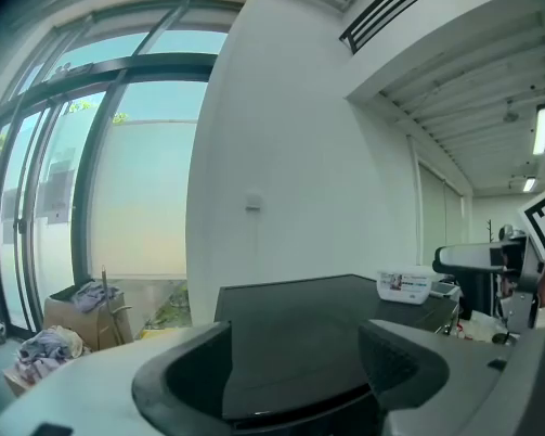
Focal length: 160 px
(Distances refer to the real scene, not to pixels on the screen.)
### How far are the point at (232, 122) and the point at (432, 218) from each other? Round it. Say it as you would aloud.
Two hundred ninety-three centimetres.

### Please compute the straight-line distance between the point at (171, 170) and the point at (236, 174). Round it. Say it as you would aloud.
Fifty-nine centimetres.

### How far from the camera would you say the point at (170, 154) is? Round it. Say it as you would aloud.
One hundred sixteen centimetres.

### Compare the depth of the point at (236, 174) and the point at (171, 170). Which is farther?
The point at (171, 170).

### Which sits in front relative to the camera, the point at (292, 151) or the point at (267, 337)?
The point at (267, 337).

